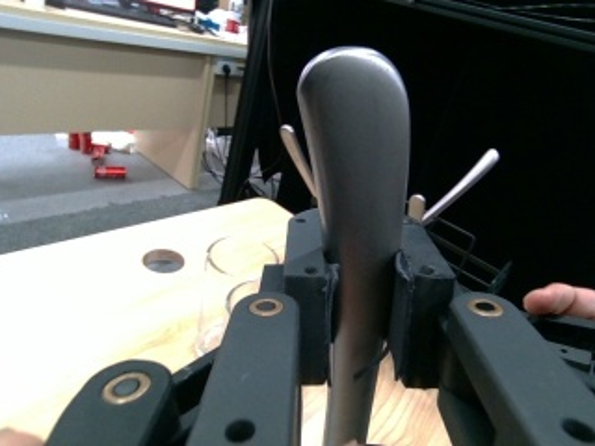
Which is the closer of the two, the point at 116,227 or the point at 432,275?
the point at 432,275

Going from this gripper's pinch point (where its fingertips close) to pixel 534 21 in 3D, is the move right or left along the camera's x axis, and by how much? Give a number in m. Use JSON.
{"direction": "right", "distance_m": 0.556}

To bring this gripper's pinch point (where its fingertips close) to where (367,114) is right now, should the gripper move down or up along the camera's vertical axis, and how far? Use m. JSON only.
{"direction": "up", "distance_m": 0.027}

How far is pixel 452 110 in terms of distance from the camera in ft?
3.701

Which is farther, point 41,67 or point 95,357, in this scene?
point 41,67

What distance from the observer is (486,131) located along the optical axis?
108.0 centimetres

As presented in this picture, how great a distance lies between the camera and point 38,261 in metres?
0.446

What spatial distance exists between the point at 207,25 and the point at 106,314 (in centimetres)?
184.5

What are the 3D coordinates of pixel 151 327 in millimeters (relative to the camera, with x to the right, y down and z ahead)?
(-143, 103, 402)

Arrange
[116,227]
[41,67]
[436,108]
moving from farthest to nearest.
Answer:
[116,227] → [41,67] → [436,108]

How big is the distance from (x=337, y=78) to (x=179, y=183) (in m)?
2.186

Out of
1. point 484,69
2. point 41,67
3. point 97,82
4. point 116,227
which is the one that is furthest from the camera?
point 116,227

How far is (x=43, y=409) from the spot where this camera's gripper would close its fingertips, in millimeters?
314

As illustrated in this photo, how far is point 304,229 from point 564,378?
6.3 centimetres

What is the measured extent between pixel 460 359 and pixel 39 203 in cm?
193.0

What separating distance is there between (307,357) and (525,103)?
1142mm

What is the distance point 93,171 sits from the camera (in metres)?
2.029

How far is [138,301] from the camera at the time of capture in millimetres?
428

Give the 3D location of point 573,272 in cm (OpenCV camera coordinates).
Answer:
(72.4, 12.9, 101.8)

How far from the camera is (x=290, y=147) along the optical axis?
1.321 feet

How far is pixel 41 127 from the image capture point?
4.819ft

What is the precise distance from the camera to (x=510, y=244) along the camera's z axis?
3.631 feet

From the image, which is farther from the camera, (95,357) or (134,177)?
(134,177)

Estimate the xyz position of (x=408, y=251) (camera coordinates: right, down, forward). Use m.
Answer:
(0.024, 0.006, 0.086)

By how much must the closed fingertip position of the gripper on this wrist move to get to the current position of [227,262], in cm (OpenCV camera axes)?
(-7.6, 2.8, 25.0)

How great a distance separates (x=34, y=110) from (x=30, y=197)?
0.435 meters

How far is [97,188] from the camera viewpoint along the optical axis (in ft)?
6.226
